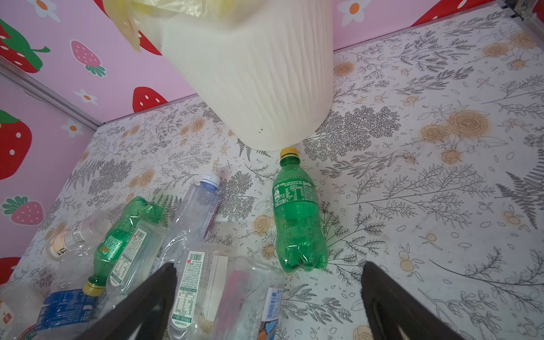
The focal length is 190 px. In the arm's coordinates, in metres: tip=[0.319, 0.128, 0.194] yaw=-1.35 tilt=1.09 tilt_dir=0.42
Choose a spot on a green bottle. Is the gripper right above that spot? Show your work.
Green bottle: at (301, 243)
Going straight down, the gripper lands at: (319, 289)
Offset right in the image ~ -0.005 m
Offset up in the image ~ 0.040 m
Image right, in the arm's axes = (cos(yaw), sin(yaw)) = (cos(-1.35), sin(-1.35)) = (0.219, -0.976)
Image up, in the arm's axes = (-sin(yaw), cos(yaw)) = (0.976, 0.219)
Move = offset right * image right + offset up * image up = -0.005 * (0.219, -0.976) + 0.040 * (0.976, 0.219) = (0.038, 0.014) m
New position = tip + move = (0.319, 0.128) + (0.038, 0.014) = (0.357, 0.142) m
Distance to move = sqrt(0.038**2 + 0.014**2) = 0.040 m
Lined up (within 0.02 m)? 0.040 >= 0.02, so no
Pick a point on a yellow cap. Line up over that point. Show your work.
Yellow cap: at (91, 289)
Going straight down, the gripper lands at: (319, 289)
Offset right in the image ~ -0.367 m
Offset up in the image ~ 0.007 m
Image right, in the arm's axes = (cos(yaw), sin(yaw)) = (cos(-1.35), sin(-1.35)) = (0.219, -0.976)
Image up, in the arm's axes = (-sin(yaw), cos(yaw)) = (0.976, 0.219)
Move = offset right * image right + offset up * image up = -0.367 * (0.219, -0.976) + 0.007 * (0.976, 0.219) = (-0.074, 0.360) m
New position = tip + move = (0.319, 0.128) + (-0.074, 0.360) = (0.245, 0.488) m
Distance to move = sqrt((-0.074)**2 + 0.360**2) = 0.368 m
Already lined up (within 0.02 m)? 0.368 >= 0.02, so no
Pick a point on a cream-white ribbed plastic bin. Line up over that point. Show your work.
Cream-white ribbed plastic bin: at (257, 67)
Going straight down, the gripper lands at: (319, 289)
Offset right in the image ~ -0.014 m
Offset up in the image ~ 0.193 m
Image right, in the arm's axes = (cos(yaw), sin(yaw)) = (cos(-1.35), sin(-1.35)) = (0.219, -0.976)
Image up, in the arm's axes = (-sin(yaw), cos(yaw)) = (0.976, 0.219)
Move = offset right * image right + offset up * image up = -0.014 * (0.219, -0.976) + 0.193 * (0.976, 0.219) = (0.185, 0.056) m
New position = tip + move = (0.319, 0.128) + (0.185, 0.056) = (0.504, 0.184) m
Distance to move = sqrt(0.185**2 + 0.056**2) = 0.193 m
Already lined up (within 0.02 m)? 0.193 >= 0.02, so no
